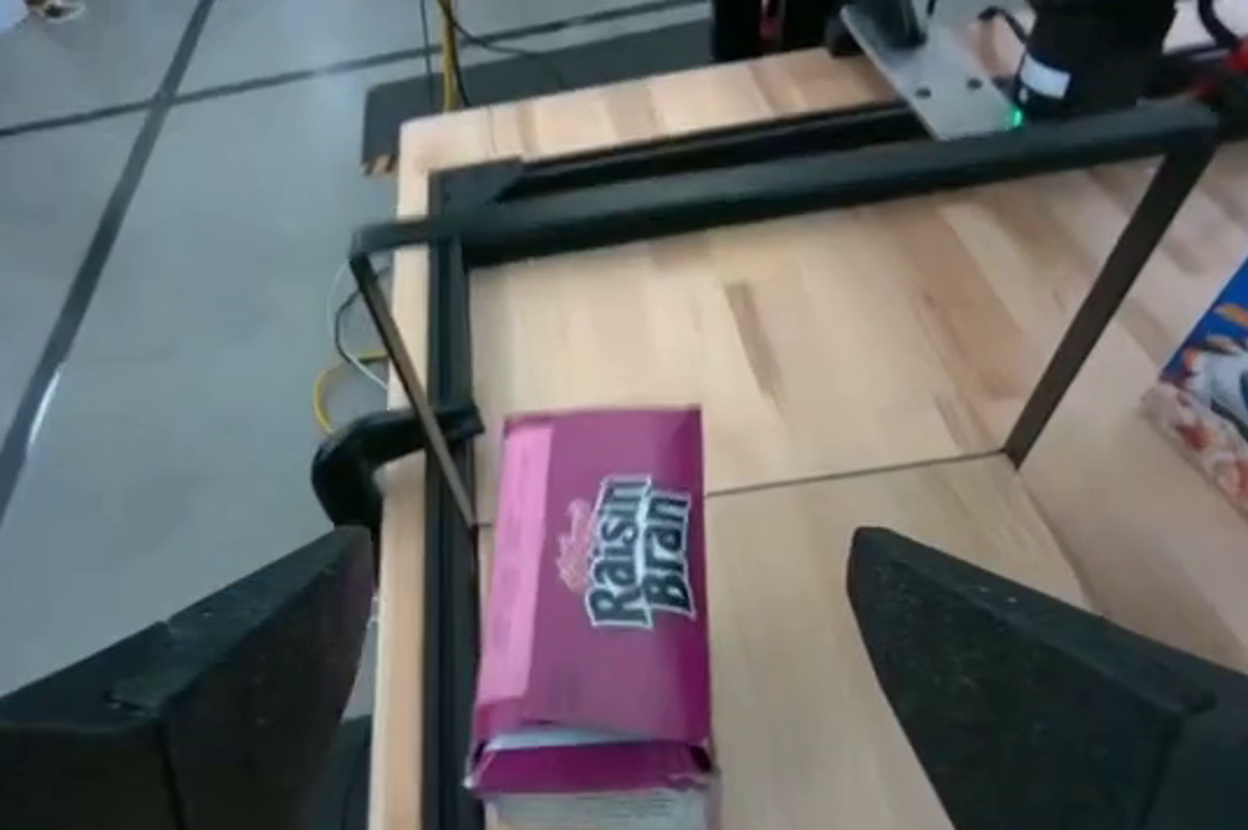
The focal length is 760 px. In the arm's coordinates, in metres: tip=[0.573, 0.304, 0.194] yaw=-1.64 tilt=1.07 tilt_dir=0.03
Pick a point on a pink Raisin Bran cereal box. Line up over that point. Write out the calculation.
Pink Raisin Bran cereal box: at (593, 756)
Where the gripper would land: (629, 617)
Offset right in the image ≈ -0.007 m
Offset up in the image ≈ -0.021 m
Image right, in the arm's axes = (cos(yaw), sin(yaw)) = (cos(-1.64), sin(-1.64)) = (-0.069, -0.998)
Image up, in the arm's axes = (-sin(yaw), cos(yaw)) = (0.998, -0.069)
Move = offset right × image right + offset up × image up = -0.007 × (-0.069, -0.998) + (-0.021) × (0.998, -0.069) = (-0.020, 0.008) m
Goal = tip + move = (0.573, 0.304) + (-0.020, 0.008) = (0.553, 0.312) m
Distance to move = √((-0.020)² + 0.008²) = 0.022 m
Lined up to begin with (within 0.02 m)? 0.022 ≥ 0.02, so no
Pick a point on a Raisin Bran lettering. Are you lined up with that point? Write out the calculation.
Raisin Bran lettering: at (640, 521)
Where the gripper would land: (629, 617)
Offset right in the image ≈ 0.004 m
Offset up in the image ≈ 0.018 m
Image right, in the arm's axes = (cos(yaw), sin(yaw)) = (cos(-1.64), sin(-1.64)) = (-0.069, -0.998)
Image up, in the arm's axes = (-sin(yaw), cos(yaw)) = (0.998, -0.069)
Move = offset right × image right + offset up × image up = 0.004 × (-0.069, -0.998) + 0.018 × (0.998, -0.069) = (0.018, -0.005) m
Goal = tip + move = (0.573, 0.304) + (0.018, -0.005) = (0.591, 0.299) m
Distance to move = √(0.018² + (-0.005)²) = 0.019 m
Lined up (within 0.02 m)? 0.019 < 0.02, so yes
